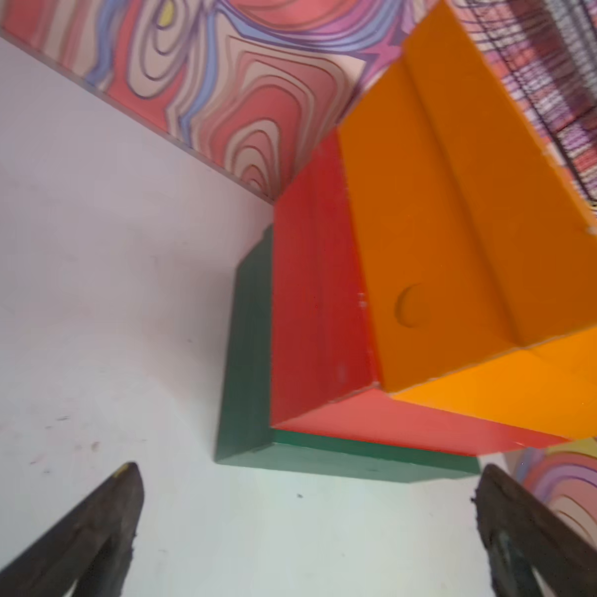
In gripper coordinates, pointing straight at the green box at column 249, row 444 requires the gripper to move down.
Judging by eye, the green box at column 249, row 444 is 29.6 centimetres from the camera.
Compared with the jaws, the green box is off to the left.
